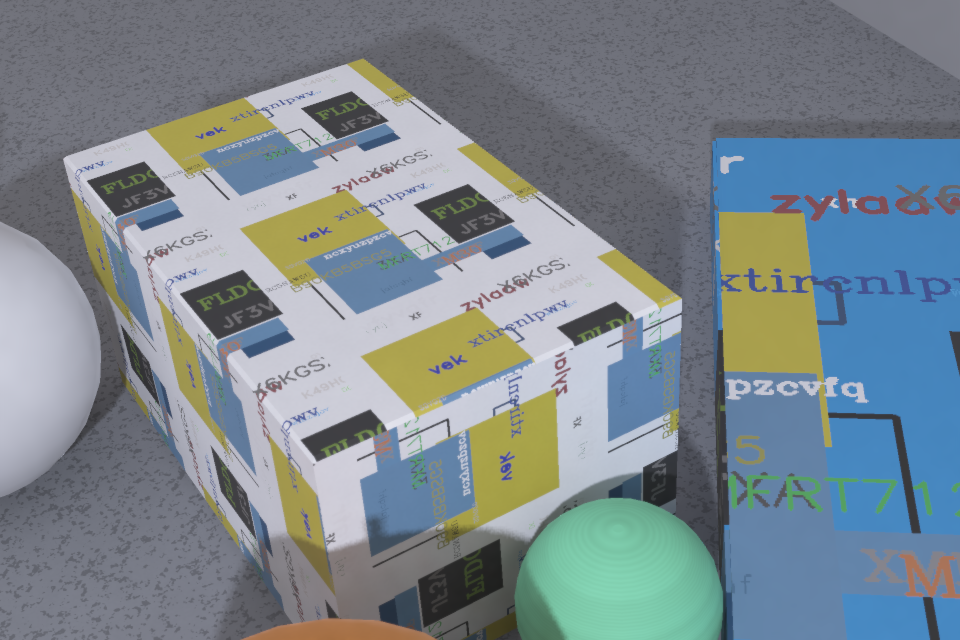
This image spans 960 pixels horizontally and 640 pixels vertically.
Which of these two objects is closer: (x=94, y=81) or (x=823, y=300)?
(x=823, y=300)

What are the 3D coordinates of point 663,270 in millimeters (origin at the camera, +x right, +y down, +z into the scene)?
(51, -14, 402)

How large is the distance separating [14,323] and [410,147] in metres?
0.094

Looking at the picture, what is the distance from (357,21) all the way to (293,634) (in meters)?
0.357

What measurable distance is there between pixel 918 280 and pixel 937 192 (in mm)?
41

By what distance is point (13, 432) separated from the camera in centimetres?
31.2

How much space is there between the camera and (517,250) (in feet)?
0.963

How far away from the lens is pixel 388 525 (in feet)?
0.870

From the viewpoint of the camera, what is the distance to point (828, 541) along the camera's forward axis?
287 millimetres

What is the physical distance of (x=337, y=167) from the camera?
32.4 centimetres

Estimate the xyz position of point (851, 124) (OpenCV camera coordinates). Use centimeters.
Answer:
(11.7, -6.1, 45.9)

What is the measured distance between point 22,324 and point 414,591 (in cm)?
10.4

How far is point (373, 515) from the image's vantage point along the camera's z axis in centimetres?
26.2

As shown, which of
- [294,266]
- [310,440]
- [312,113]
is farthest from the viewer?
[312,113]

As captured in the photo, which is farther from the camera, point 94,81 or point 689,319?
point 94,81

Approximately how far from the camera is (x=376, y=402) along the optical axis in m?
0.258

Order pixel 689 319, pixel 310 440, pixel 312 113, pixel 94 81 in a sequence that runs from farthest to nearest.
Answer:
1. pixel 94 81
2. pixel 689 319
3. pixel 312 113
4. pixel 310 440

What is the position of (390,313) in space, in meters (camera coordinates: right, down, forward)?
(-0.017, -0.001, 0.279)

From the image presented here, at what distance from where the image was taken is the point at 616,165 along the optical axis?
0.448m

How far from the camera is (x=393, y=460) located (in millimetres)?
258

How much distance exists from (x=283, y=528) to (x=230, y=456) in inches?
0.97

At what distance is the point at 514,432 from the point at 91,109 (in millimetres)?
281
